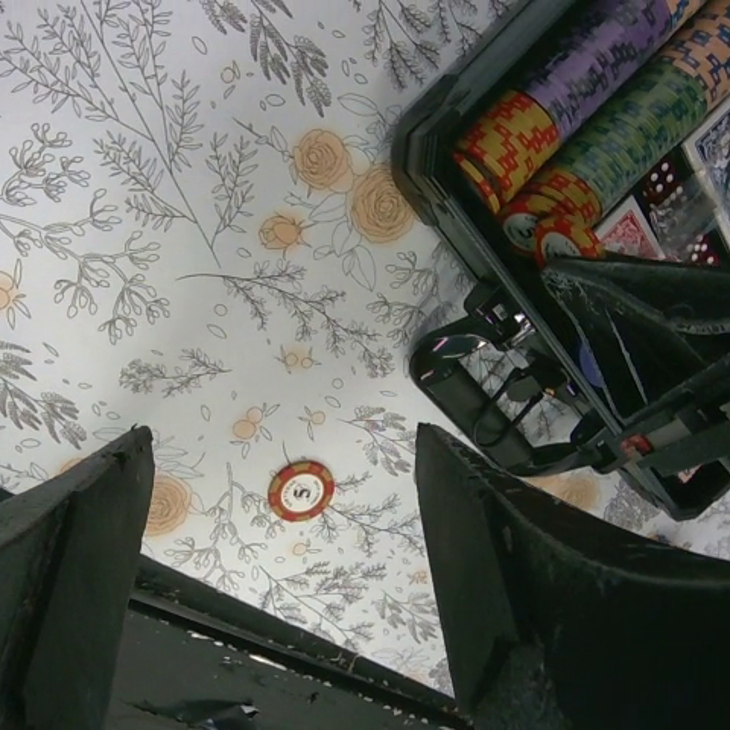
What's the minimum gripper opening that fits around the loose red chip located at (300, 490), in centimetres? Approximately 4.0 cm.
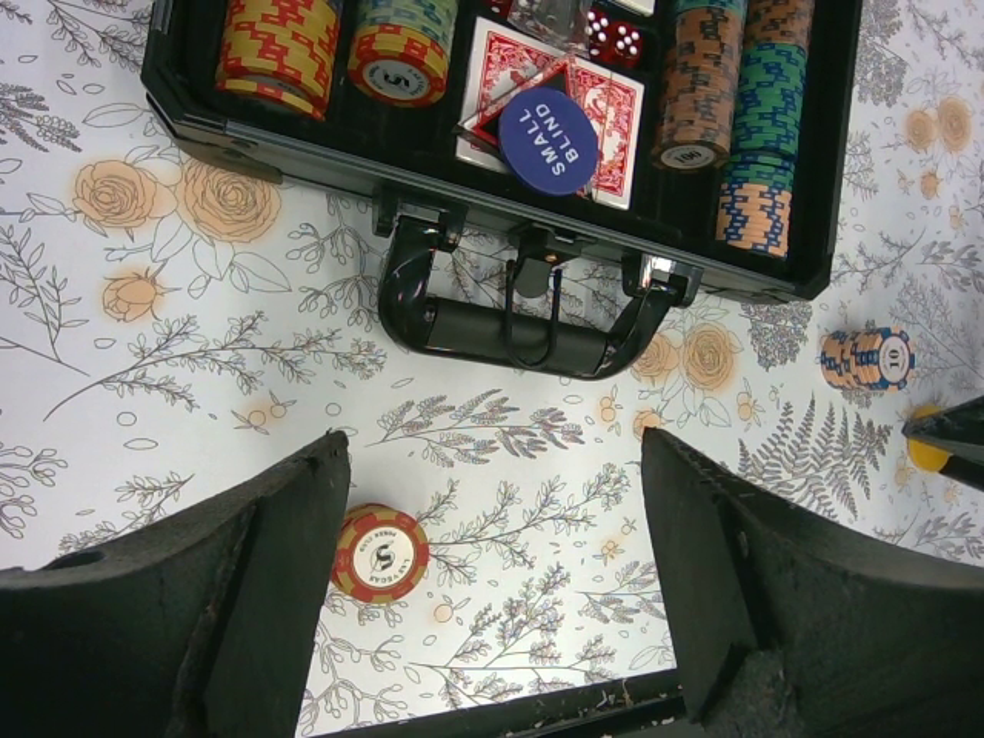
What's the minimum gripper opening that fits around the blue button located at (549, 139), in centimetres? Approximately 4.8 cm.
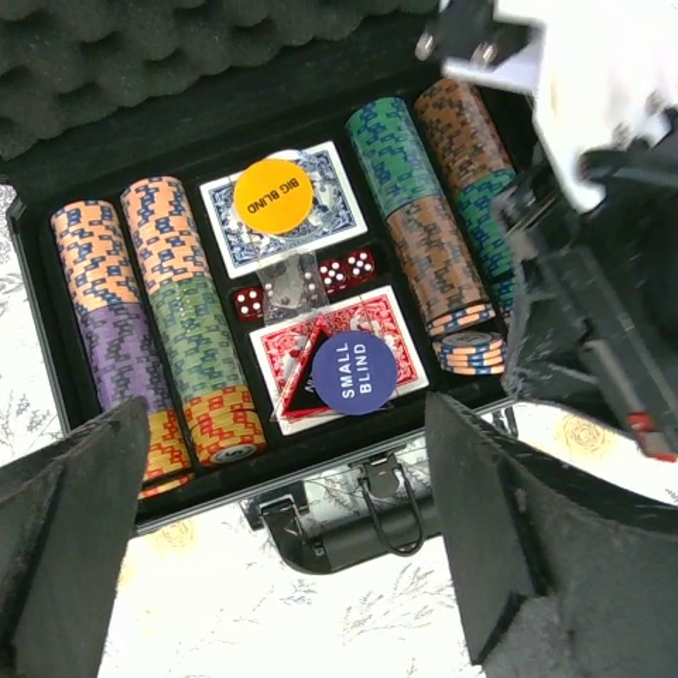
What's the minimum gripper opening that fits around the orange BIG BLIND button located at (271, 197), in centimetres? Approximately 4.9 cm.
